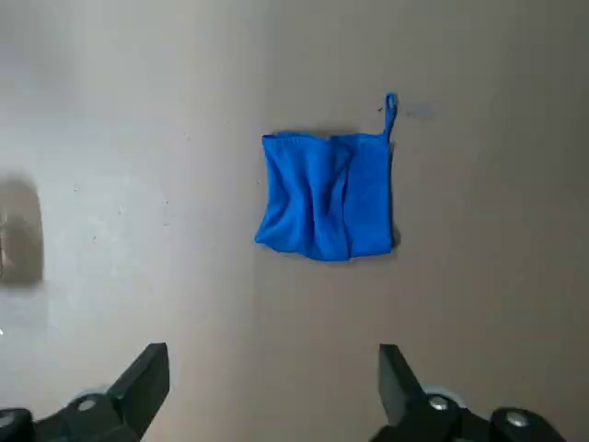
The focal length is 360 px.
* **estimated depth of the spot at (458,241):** 43.4 cm
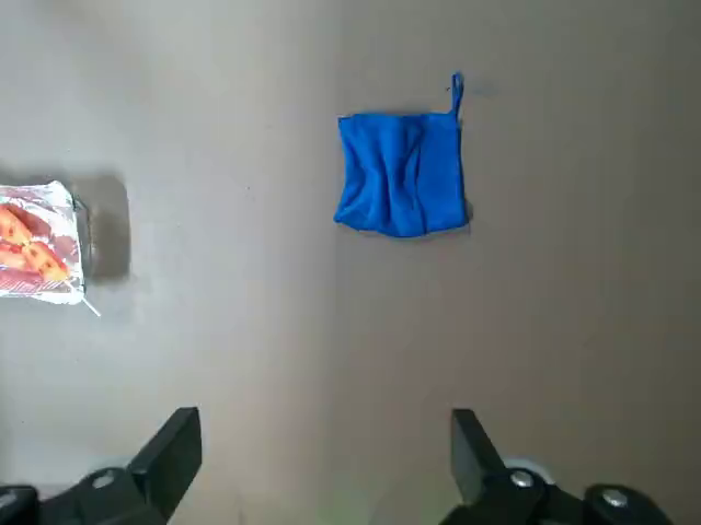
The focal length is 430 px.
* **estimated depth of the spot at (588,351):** 57.0 cm
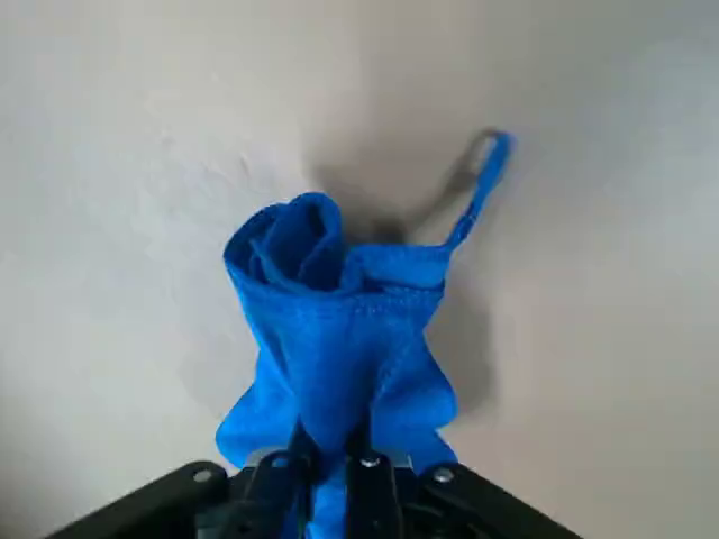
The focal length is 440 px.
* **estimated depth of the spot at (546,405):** 22.2 cm
